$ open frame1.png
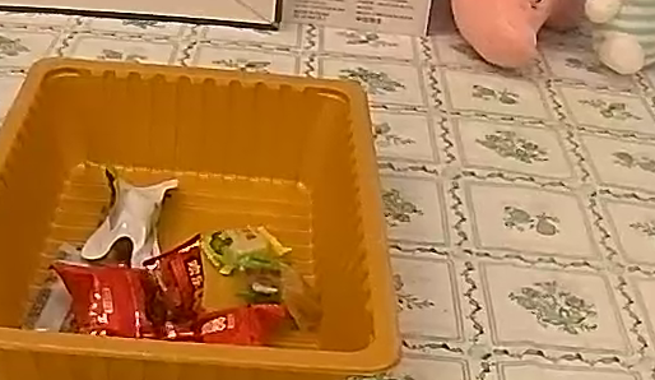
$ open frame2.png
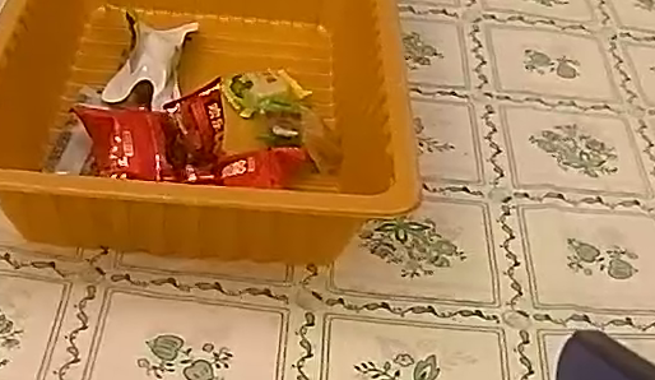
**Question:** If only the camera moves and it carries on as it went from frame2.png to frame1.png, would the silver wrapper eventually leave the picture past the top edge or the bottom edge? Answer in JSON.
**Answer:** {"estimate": "the bottom edge"}

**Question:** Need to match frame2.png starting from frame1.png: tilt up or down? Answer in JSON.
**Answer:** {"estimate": "down"}

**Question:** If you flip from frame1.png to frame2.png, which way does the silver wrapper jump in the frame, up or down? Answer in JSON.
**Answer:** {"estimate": "up"}

